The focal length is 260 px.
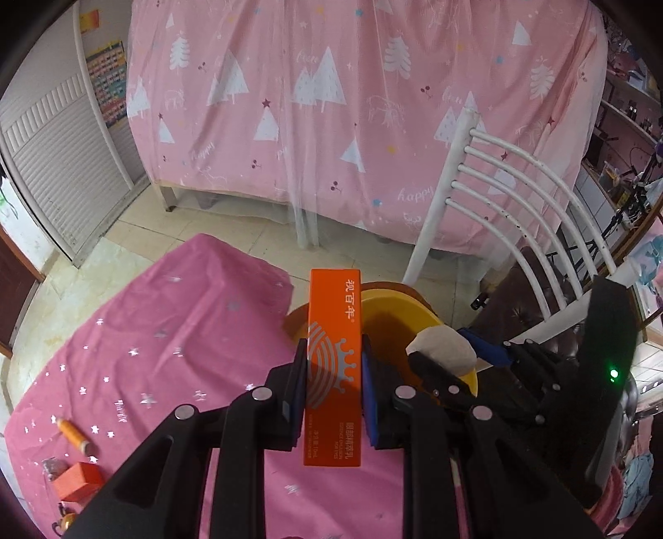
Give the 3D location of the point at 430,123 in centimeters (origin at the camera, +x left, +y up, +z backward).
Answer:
(-34.0, 55.7, -72.4)

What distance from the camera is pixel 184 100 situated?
2.458ft

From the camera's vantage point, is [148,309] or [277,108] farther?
[277,108]

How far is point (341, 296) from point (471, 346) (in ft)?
0.43

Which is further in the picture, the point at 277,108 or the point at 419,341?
the point at 277,108

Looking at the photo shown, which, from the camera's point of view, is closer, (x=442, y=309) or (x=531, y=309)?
(x=531, y=309)

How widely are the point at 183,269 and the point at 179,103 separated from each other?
108.3cm

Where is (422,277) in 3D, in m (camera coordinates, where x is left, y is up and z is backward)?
(-0.415, 0.022, -1.141)

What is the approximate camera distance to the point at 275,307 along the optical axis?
314 mm

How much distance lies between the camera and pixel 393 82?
2.051ft

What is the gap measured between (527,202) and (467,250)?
61.4 centimetres

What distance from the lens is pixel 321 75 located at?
64.2 centimetres

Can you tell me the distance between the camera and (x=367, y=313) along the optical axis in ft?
1.21

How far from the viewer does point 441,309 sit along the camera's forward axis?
1.06 metres

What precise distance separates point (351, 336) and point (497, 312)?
539mm

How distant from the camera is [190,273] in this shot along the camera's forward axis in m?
0.22

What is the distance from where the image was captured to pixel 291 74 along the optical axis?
2.157ft

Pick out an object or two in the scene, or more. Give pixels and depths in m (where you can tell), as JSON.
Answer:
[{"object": "orange tube", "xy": [75, 435]}, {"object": "yellow bin", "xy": [398, 311], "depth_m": 0.367}, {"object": "tall orange carton", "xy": [335, 332], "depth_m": 0.109}, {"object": "pink star cloth", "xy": [166, 332], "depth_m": 0.190}, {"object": "small orange box", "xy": [77, 481]}]
